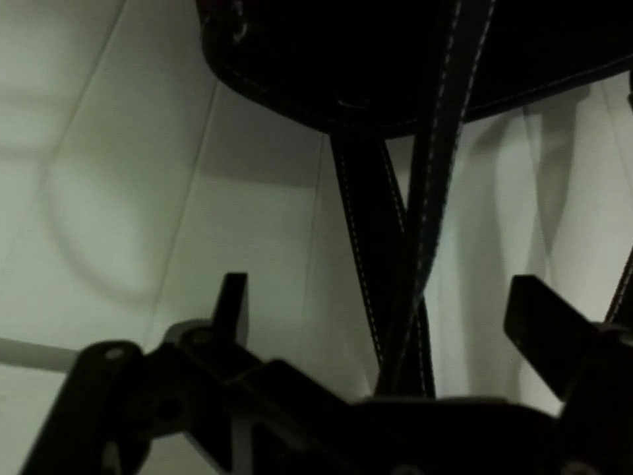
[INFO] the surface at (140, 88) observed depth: 12.4 in
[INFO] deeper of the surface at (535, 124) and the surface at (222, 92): The surface at (535, 124)
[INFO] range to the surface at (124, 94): 12.2 in
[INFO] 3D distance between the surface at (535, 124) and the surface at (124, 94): 12.5 in
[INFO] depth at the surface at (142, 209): 11.1 in
